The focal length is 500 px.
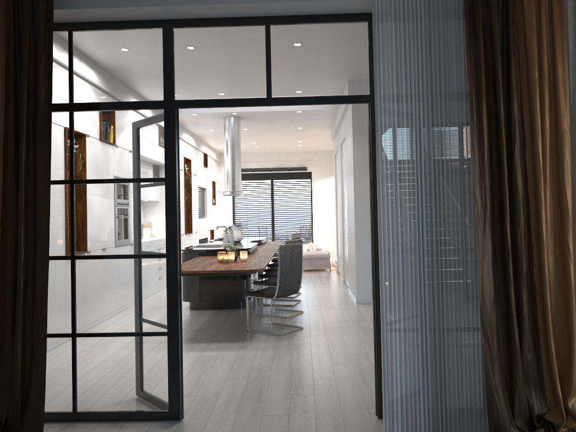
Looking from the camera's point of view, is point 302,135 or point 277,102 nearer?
point 277,102

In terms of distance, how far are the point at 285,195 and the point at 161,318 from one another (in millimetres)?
12800

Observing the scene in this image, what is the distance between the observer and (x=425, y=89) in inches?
121

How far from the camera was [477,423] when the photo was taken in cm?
301

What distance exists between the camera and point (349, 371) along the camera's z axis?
4.28m

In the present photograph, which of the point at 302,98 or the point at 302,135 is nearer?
the point at 302,98

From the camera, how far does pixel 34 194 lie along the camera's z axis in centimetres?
306

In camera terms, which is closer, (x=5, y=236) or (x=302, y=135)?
(x=5, y=236)

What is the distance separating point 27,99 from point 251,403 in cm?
253

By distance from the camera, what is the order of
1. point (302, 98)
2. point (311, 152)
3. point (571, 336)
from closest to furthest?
point (571, 336), point (302, 98), point (311, 152)

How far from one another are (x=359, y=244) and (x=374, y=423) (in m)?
4.37

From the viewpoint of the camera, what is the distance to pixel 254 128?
11472 mm

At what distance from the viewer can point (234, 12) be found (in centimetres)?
329

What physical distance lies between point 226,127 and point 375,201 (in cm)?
711

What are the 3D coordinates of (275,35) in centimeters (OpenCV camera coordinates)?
(-9, -113, 338)

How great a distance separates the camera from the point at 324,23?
133 inches

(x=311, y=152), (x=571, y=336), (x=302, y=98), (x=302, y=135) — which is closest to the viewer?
(x=571, y=336)

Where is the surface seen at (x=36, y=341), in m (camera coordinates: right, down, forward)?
(-1.48, 0.82, 2.94)

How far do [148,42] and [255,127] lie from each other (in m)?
8.02

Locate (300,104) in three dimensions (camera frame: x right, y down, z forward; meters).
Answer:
(0.08, -0.66, 3.35)

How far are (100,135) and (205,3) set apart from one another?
44.3 inches

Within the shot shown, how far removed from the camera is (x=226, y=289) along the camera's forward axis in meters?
7.10

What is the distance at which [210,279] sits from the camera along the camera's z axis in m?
7.11
